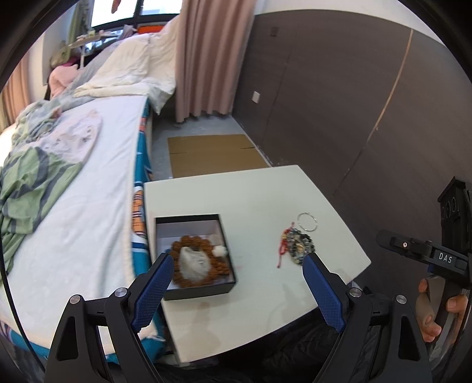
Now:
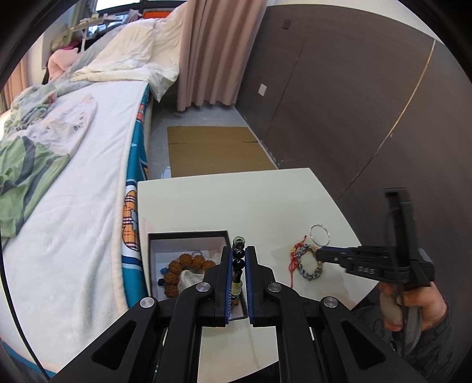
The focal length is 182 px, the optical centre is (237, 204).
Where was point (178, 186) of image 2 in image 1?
[179, 185]
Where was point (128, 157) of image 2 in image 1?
[135, 163]
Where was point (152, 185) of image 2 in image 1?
[156, 184]
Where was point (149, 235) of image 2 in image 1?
[156, 219]
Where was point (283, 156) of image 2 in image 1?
[280, 159]
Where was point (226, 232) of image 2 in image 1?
[217, 215]
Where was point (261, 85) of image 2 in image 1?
[255, 93]
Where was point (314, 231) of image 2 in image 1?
[302, 218]
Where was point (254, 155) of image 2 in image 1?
[251, 160]
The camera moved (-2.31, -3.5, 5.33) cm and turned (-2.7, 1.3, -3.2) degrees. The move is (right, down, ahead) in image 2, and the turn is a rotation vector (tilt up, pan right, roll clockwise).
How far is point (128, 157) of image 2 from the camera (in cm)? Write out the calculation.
In image 1: (135, 163)
Lens distortion: too large to triangulate
Estimated depth: about 36.6 cm
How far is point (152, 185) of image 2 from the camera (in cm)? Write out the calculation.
In image 1: (156, 184)
Lens distortion: too large to triangulate
Estimated depth: about 32.3 cm
